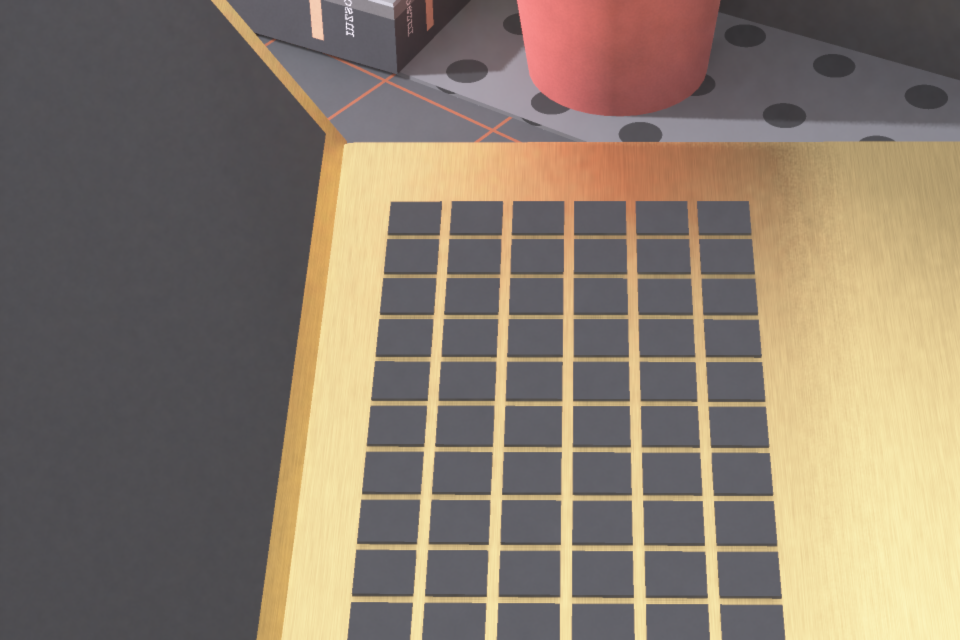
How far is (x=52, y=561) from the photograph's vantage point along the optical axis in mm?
560

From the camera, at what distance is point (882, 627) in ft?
2.07

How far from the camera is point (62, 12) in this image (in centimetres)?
67.3

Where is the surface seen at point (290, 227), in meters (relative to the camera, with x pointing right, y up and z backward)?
(-0.056, 0.027, -0.737)

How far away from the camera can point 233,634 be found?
2.010 ft

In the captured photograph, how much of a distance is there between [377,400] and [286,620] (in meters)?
0.09

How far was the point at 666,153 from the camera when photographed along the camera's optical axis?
31.05 inches

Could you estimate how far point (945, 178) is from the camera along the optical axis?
77.5cm

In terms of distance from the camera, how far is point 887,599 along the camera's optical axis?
0.64 meters

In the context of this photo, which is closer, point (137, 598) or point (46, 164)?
point (137, 598)

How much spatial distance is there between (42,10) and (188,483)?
13.7 cm

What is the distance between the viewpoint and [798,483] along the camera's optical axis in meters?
0.67

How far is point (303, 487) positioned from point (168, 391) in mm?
58

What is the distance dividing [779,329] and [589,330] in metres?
0.06

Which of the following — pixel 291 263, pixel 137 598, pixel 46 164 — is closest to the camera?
pixel 137 598

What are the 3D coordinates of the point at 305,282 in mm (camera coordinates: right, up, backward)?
(-51, 11, -730)

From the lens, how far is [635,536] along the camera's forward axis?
0.66m

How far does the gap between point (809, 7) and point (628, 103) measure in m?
0.08

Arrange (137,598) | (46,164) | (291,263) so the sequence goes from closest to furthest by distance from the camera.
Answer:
(137,598), (46,164), (291,263)

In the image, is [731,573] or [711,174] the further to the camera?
[711,174]

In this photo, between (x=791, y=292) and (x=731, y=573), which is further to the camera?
(x=791, y=292)

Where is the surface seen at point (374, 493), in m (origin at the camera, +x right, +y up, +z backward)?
(-0.029, -0.047, -0.672)
